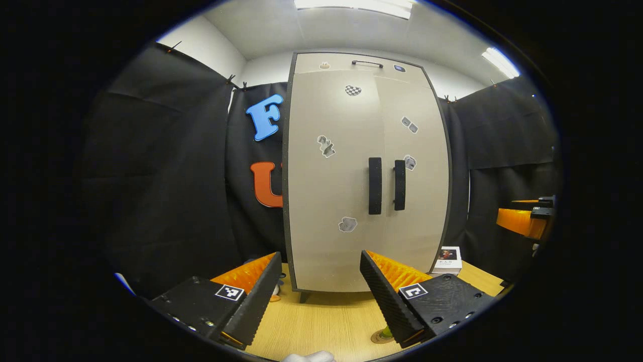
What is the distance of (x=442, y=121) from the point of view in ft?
1.205

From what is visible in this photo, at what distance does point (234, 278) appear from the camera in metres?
0.082

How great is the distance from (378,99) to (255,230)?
1.023 m

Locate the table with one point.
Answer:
(321, 322)

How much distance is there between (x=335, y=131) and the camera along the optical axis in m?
0.375

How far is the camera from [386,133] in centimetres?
37.3

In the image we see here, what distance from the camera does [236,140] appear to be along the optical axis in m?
0.901

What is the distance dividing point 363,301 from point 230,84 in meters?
1.560

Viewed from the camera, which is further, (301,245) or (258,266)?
(301,245)

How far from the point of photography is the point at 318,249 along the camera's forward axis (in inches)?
15.17

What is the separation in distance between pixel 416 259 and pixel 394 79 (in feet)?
2.142

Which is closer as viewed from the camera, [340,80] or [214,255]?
[340,80]

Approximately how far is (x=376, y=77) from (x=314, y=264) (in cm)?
65.1

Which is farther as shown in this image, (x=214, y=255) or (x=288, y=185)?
(x=214, y=255)

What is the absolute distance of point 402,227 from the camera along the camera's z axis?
14.97 inches

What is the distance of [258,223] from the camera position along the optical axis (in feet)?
3.093

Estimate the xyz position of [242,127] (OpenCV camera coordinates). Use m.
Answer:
(-0.518, -0.415, 0.914)

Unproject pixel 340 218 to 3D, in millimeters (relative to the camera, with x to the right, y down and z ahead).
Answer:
(49, 98, 380)
